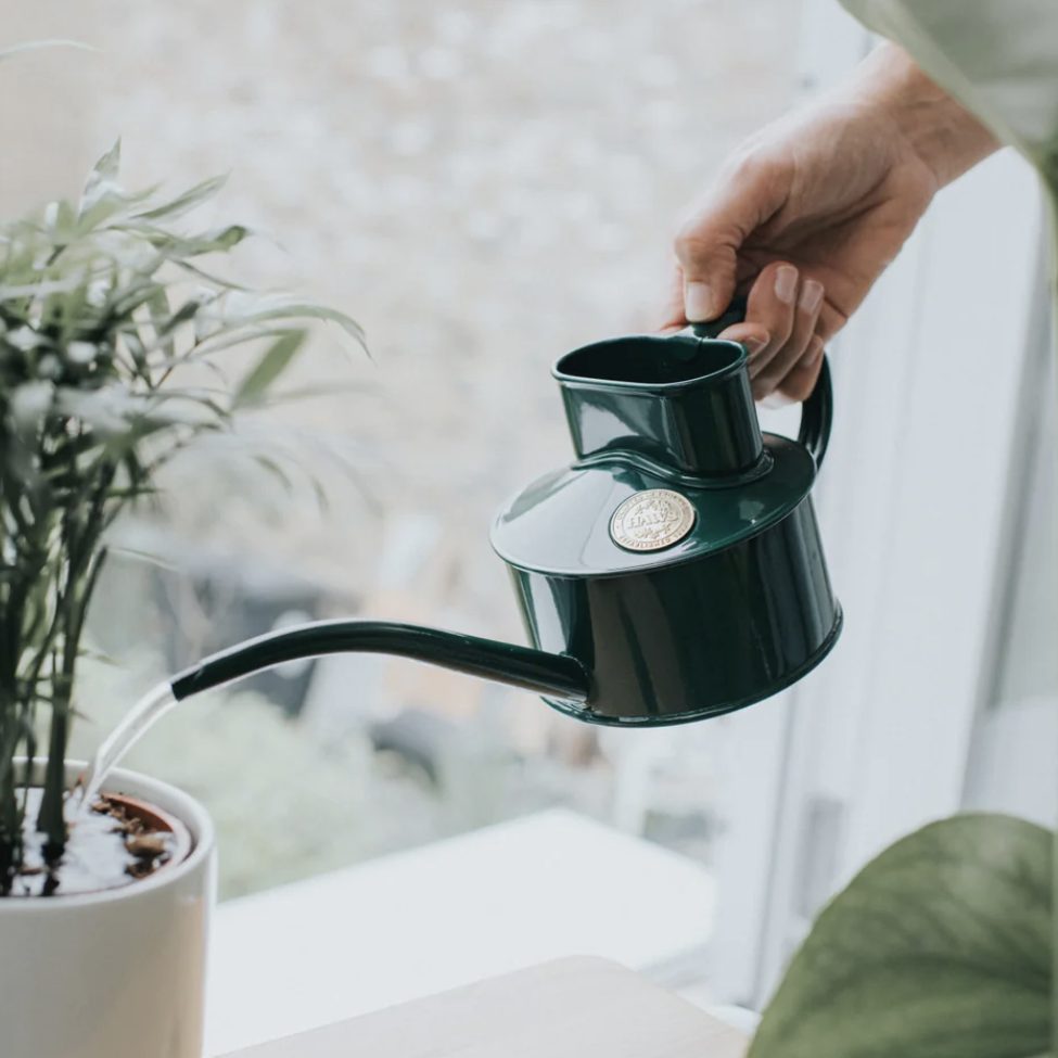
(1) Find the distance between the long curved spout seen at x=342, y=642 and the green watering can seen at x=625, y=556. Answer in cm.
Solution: 10.0
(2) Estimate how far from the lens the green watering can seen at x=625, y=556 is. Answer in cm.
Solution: 72.4
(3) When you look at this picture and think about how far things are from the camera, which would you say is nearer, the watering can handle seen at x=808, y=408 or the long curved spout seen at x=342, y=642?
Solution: long curved spout
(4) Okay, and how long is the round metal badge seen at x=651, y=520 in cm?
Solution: 3.0
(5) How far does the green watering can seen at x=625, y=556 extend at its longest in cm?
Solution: 28.2
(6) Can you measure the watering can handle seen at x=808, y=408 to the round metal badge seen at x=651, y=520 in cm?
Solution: 15.0
